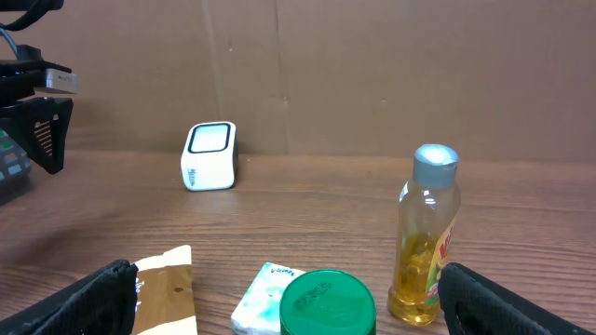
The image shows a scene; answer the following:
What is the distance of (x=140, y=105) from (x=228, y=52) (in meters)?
0.26

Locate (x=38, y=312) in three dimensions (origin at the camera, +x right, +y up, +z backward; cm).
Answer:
(-5.3, -3.0, -6.2)

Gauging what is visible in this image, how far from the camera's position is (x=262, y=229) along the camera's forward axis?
0.42 m

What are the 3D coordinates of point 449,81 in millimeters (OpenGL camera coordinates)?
(271, 149, -529)

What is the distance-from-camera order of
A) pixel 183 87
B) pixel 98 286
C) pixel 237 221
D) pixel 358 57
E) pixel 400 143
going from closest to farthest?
pixel 98 286, pixel 237 221, pixel 358 57, pixel 400 143, pixel 183 87

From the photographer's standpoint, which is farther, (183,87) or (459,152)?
(183,87)

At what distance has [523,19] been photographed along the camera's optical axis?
18.43 inches

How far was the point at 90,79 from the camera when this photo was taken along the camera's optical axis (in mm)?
693

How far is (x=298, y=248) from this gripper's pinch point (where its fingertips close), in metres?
0.30

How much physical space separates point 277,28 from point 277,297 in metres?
0.46

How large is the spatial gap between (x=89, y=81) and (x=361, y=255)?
71.5 centimetres

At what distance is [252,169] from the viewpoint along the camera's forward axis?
23.59 inches

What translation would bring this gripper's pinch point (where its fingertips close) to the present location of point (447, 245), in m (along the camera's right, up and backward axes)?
(0.125, -0.030, -0.151)

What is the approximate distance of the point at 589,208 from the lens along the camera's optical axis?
0.41 meters

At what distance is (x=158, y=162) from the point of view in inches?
26.27

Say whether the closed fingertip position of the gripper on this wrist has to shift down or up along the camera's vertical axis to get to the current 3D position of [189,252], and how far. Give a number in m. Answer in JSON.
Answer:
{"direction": "down", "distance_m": 0.053}

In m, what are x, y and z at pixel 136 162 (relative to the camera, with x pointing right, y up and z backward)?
(-0.358, 0.008, -0.676)

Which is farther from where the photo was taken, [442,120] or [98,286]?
[442,120]

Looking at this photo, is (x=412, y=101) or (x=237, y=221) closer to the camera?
(x=237, y=221)

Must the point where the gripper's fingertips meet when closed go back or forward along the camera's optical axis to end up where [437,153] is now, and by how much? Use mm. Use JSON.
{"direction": "forward", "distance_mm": 130}

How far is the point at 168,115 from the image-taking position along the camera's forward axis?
0.69 meters

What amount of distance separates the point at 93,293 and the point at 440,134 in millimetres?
599

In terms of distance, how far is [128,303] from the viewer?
91 mm

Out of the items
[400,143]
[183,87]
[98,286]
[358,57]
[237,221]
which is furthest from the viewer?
[183,87]

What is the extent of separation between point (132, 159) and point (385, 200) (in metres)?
0.57

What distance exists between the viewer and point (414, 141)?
1.923ft

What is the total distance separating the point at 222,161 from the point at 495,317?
47.9 centimetres
